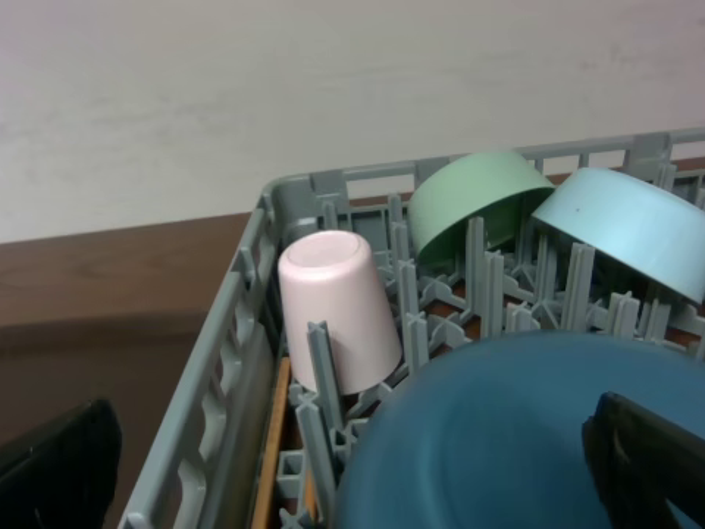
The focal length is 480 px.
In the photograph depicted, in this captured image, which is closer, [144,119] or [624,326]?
[624,326]

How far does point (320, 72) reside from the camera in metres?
0.54

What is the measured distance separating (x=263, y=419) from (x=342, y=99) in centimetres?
39.4

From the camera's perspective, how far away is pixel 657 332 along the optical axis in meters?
0.31

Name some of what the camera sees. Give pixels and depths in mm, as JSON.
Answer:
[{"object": "chopsticks", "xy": [276, 440], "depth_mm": 279}, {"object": "mint bowl", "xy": [476, 199], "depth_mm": 328}, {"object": "cup", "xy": [338, 307], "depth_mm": 271}, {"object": "plate", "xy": [497, 426], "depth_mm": 167}, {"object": "light-blue bowl", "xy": [629, 228], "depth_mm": 281}]

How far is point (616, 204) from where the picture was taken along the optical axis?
0.944ft

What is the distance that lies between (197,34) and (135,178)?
7.73 inches

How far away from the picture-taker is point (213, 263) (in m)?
0.52

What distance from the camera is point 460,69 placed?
1.780 feet

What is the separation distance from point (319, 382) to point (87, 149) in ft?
1.61

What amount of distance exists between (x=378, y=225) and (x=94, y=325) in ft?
0.90

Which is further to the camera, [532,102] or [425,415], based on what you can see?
[532,102]

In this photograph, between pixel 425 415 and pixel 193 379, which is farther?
pixel 193 379

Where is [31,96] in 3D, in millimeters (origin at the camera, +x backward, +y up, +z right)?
(-547, 197, -376)

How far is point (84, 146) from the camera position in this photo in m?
0.58

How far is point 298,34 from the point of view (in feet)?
1.71

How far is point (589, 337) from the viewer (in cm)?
21.0

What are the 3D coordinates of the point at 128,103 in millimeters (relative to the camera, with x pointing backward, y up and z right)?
(-554, 190, -264)
